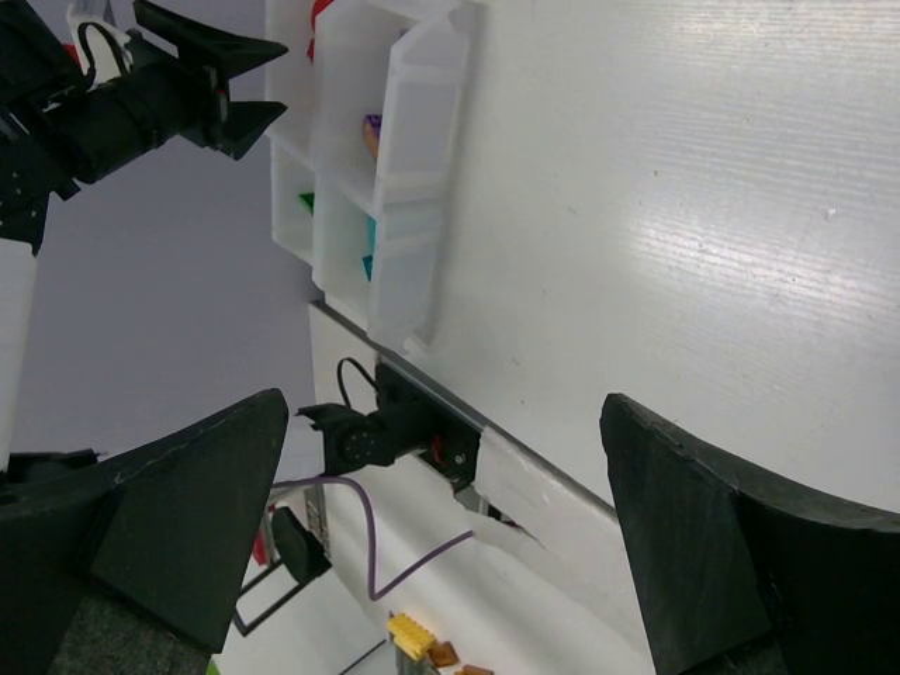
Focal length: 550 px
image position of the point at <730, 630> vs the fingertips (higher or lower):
lower
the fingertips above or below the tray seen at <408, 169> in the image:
below
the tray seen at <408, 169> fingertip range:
0.38 meters
